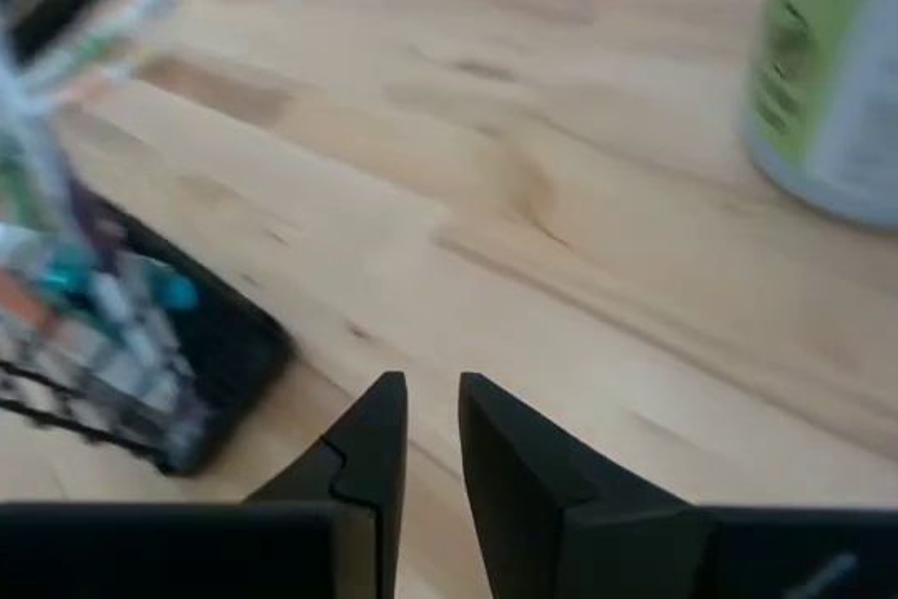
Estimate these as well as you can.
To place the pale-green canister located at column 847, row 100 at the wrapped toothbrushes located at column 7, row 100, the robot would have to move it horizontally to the left in the image.
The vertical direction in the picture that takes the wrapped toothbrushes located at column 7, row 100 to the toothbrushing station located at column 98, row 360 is down.
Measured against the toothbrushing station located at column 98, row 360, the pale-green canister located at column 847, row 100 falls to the right in the image.
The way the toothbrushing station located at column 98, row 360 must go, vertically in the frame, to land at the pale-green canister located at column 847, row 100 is up.
